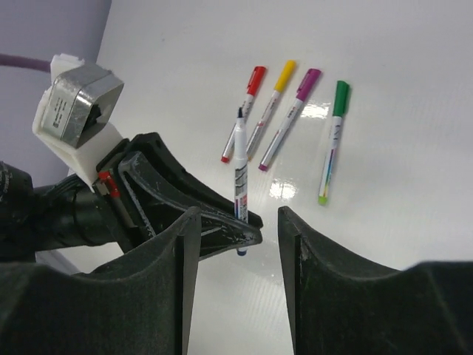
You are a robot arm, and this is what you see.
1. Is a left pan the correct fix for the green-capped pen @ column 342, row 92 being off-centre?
no
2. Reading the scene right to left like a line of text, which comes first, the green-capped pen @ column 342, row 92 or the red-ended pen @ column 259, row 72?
the green-capped pen
